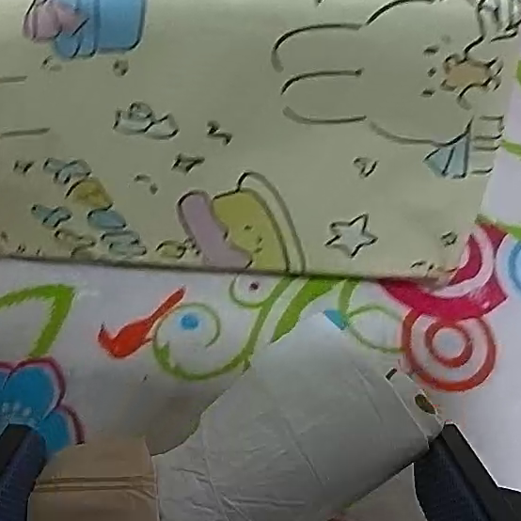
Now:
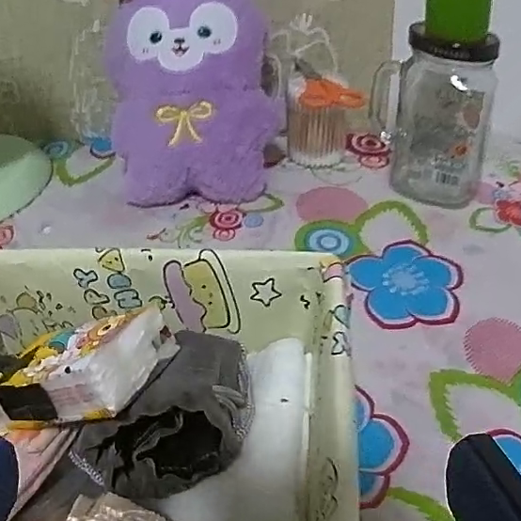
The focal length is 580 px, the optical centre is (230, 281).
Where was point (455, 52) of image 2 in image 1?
out of view
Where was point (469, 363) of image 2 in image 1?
out of view
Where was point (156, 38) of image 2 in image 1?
out of view
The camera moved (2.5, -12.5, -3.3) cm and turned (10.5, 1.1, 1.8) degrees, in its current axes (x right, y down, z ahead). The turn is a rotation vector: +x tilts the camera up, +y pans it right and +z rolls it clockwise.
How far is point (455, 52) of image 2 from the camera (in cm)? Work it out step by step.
In image 1: out of view, so can't triangulate
Depth by eye ≈ 37.0 cm
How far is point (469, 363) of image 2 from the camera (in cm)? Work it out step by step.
In image 1: out of view, so can't triangulate
Depth by eye ≈ 32.5 cm
